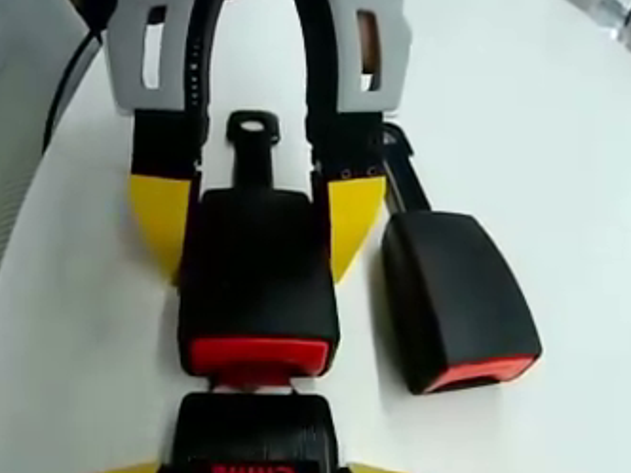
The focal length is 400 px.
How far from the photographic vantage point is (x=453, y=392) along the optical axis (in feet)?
0.515

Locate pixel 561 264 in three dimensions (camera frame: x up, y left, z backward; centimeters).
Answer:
(-1.3, -15.5, -21.8)

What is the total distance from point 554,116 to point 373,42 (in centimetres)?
31.5

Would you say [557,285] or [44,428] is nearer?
[44,428]

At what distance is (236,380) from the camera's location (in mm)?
130

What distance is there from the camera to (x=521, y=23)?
553 millimetres

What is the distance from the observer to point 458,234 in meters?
0.170

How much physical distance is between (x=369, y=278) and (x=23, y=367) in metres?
0.157

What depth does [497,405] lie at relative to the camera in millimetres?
157

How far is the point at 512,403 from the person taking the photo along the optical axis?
15.8cm

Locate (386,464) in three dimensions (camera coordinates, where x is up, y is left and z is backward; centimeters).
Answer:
(-8.4, -3.0, -13.4)

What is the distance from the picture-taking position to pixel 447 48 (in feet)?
1.247

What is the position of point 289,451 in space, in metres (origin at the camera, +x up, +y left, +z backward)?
(-0.062, 0.006, -0.105)

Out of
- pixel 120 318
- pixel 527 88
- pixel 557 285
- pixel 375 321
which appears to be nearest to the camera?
pixel 120 318

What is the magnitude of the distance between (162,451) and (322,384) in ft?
0.215

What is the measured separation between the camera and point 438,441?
0.143 m

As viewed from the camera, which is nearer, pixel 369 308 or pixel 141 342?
pixel 141 342

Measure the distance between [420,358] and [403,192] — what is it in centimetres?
9.2

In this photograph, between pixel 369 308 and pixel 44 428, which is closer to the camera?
pixel 44 428

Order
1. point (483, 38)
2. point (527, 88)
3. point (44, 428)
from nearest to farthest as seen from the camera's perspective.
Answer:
1. point (44, 428)
2. point (527, 88)
3. point (483, 38)

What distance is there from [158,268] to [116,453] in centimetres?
8.1

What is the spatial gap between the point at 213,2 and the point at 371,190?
8.8 centimetres

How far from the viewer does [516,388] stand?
163 millimetres
